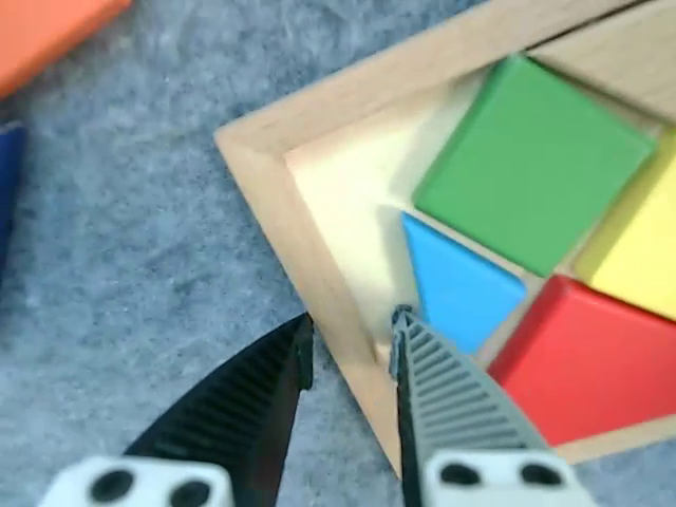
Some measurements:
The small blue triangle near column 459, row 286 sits 0.11 m from the camera.
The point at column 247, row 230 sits 0.12 m from the camera.
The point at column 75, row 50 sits 0.10 m from the camera.
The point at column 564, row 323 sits 0.11 m from the camera.
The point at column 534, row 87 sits 0.09 m from the camera.
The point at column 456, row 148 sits 0.10 m from the camera.
